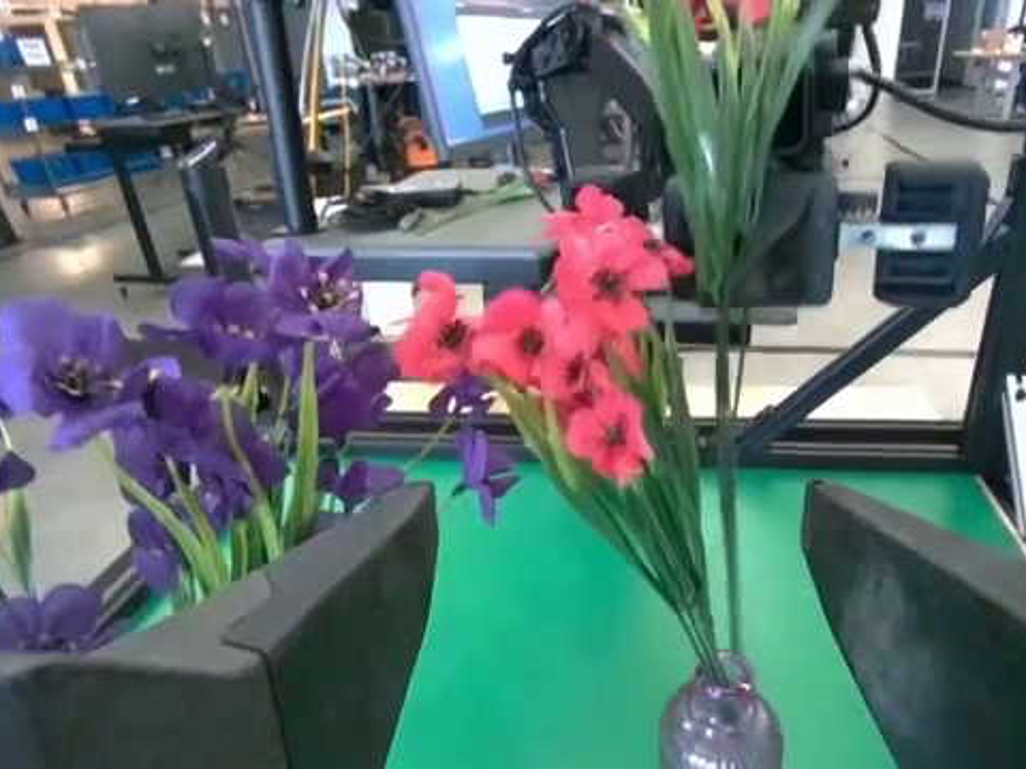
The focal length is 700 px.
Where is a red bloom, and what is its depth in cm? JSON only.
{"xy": [608, 438], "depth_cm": 23.3}
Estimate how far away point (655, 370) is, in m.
0.243
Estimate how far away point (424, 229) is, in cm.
102.7
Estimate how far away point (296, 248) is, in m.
0.169
